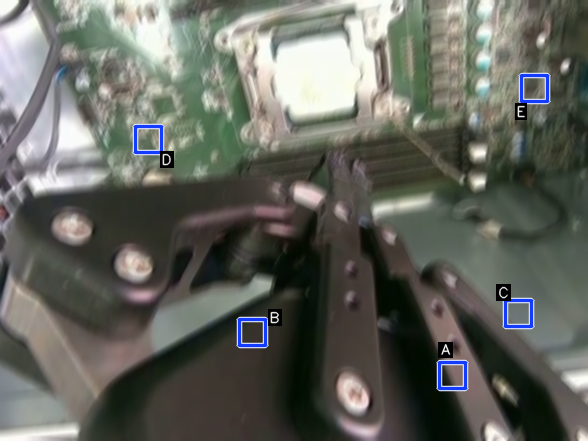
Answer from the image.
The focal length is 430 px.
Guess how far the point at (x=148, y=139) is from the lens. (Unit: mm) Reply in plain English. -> Measured from the camera, the point at (x=148, y=139) is 269 millimeters away.
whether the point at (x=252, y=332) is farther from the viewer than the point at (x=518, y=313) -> No.
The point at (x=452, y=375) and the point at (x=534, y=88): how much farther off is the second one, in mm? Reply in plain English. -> Compared with the point at (x=452, y=375), the point at (x=534, y=88) is farther from the lens by 167 millimeters.
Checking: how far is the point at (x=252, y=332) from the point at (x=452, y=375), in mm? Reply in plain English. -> The distance from the point at (x=252, y=332) to the point at (x=452, y=375) is 35 millimeters.
